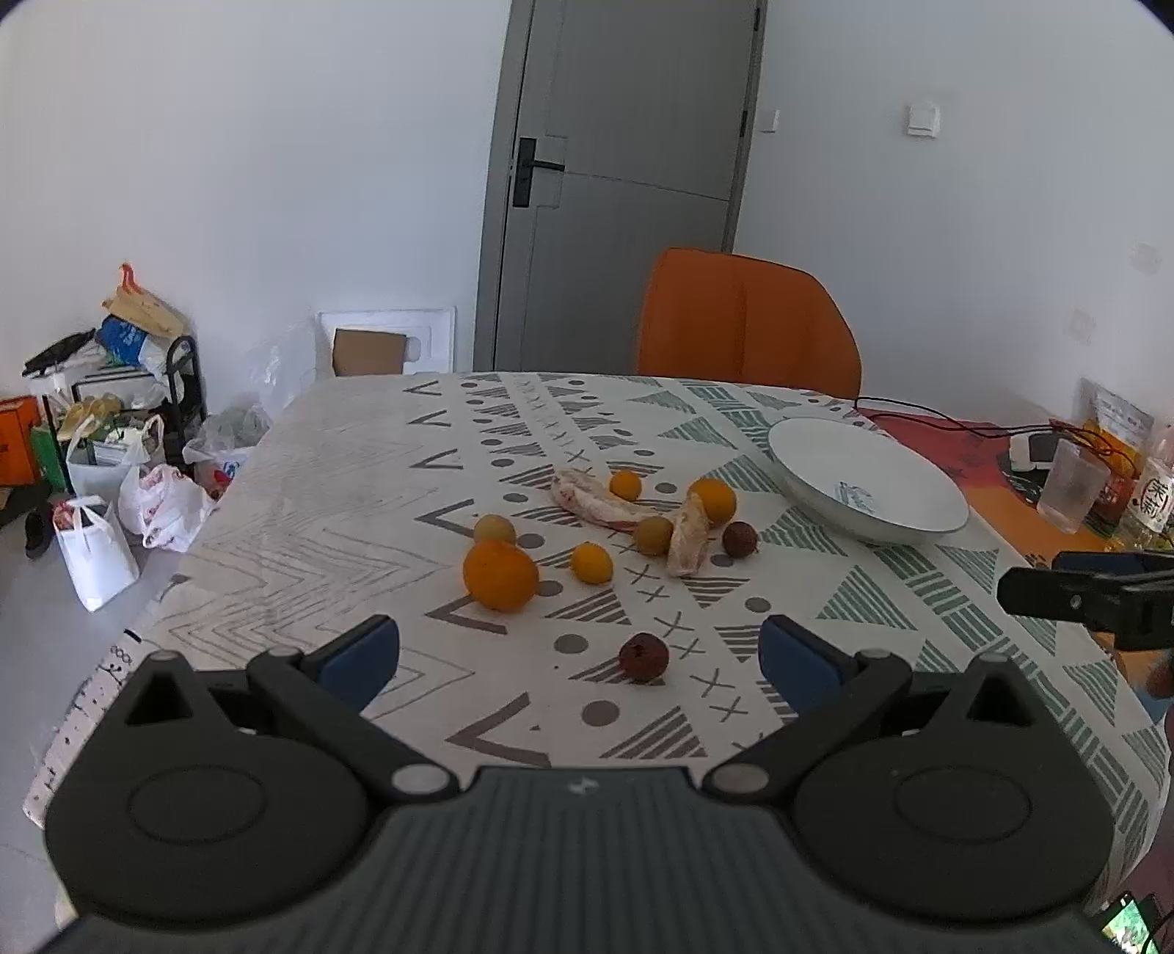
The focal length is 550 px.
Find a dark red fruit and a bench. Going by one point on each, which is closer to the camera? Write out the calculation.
Dark red fruit: pixel (644, 657), depth: about 25.8 cm
Bench: pixel (309, 529), depth: about 32.8 cm
Depths: 25.8 < 32.8
Answer: dark red fruit
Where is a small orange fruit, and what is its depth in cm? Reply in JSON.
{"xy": [626, 485], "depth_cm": 40.5}
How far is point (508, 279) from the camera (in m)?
1.663
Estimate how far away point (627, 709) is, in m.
0.247
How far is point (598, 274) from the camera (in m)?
1.723
